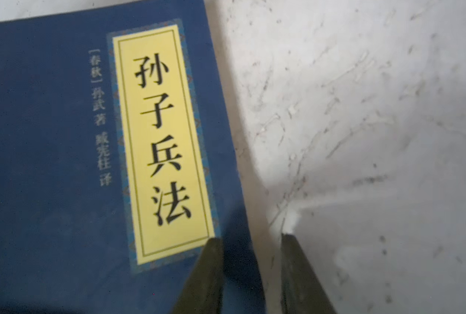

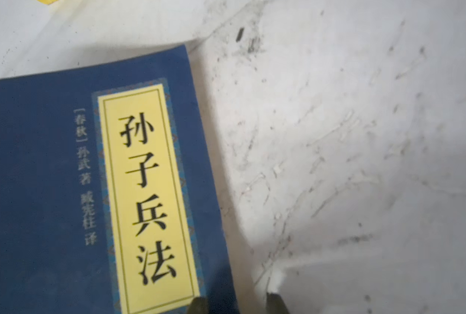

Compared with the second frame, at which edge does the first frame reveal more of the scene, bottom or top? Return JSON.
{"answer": "bottom"}
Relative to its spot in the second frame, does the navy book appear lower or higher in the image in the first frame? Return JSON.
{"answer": "higher"}
